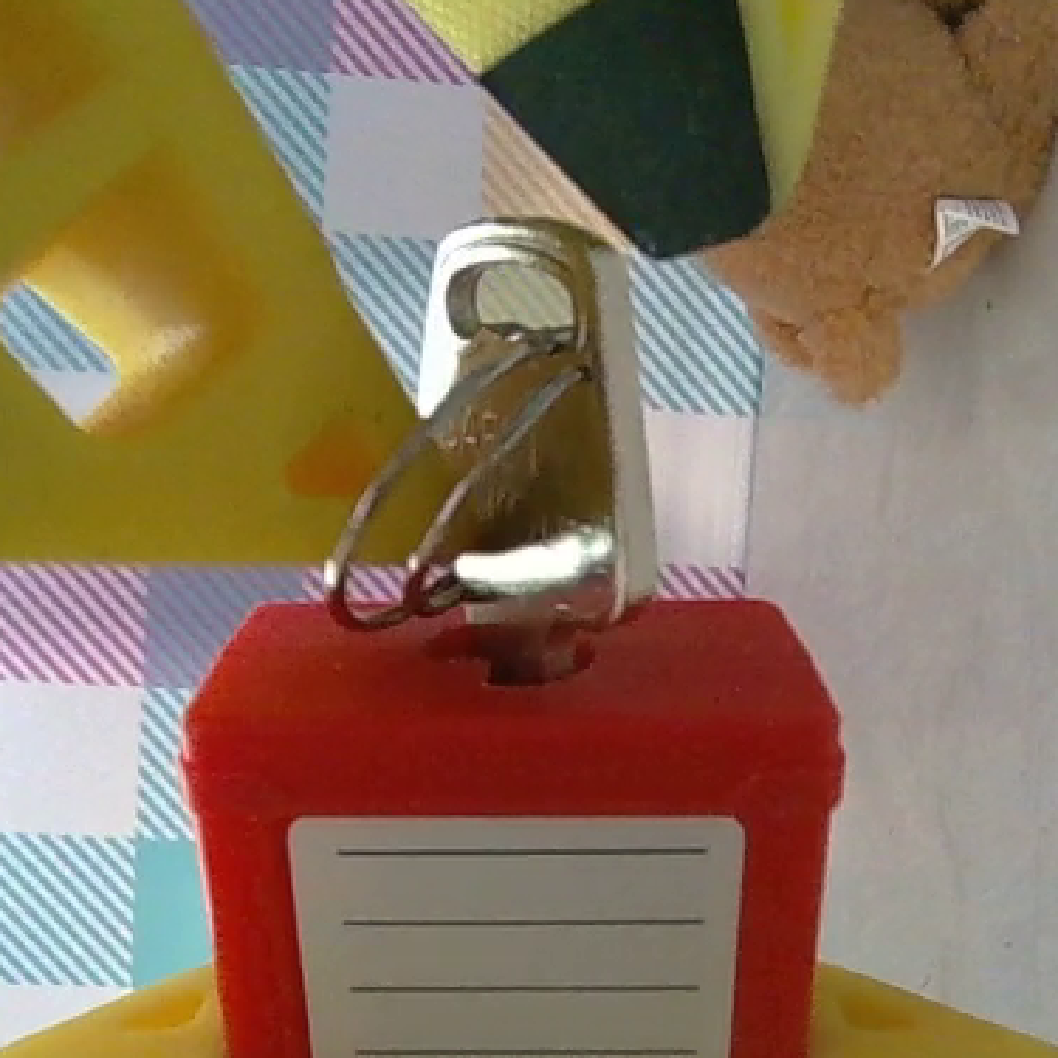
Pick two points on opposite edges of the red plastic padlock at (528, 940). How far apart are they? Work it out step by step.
Actual span ≈ 3.6 cm
Endpoints: (213, 940), (816, 940)
Span in pixels = 816 - 213 = 603 px
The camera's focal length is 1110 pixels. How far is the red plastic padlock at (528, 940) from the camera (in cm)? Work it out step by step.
Depth = focal length * actual span / span in pixels = 1110 * 3.6 / 603 = 6.6 cm
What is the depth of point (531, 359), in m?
0.064
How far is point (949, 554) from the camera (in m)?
0.390
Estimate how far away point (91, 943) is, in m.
0.637
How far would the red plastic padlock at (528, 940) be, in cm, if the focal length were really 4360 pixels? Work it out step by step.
Depth = focal length * actual span / span in pixels = 4360 * 3.6 / 603 = 26.0 cm
